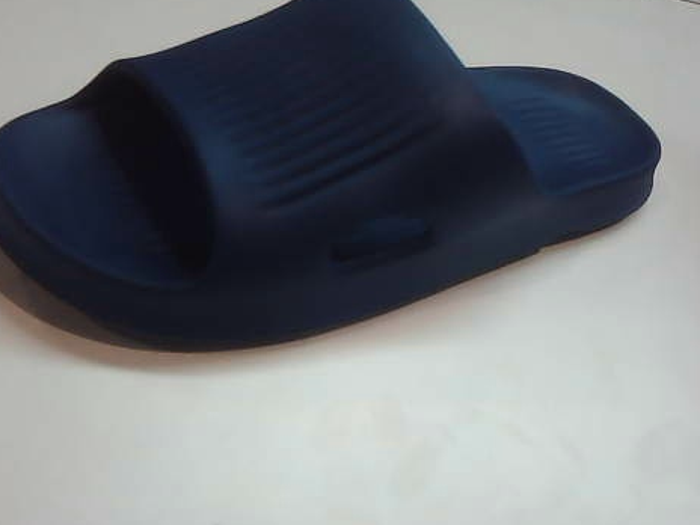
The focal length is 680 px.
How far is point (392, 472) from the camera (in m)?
0.201
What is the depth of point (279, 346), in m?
0.223
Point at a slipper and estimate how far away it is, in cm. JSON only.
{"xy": [294, 172], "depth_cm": 20.0}
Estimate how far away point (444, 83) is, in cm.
20.6
